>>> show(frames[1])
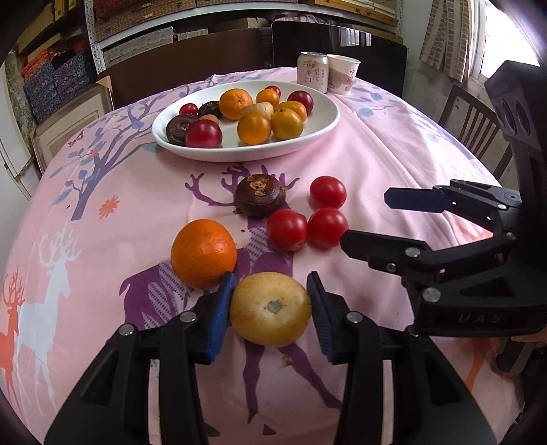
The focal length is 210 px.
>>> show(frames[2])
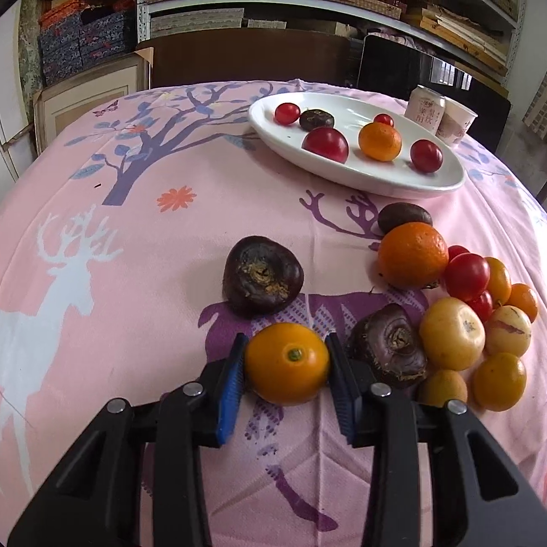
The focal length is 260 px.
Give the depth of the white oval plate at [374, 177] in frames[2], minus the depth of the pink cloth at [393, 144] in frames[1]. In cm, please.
-7.6
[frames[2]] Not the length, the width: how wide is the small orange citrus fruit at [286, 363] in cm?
3.4
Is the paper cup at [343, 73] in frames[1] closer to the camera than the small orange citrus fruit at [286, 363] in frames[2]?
no
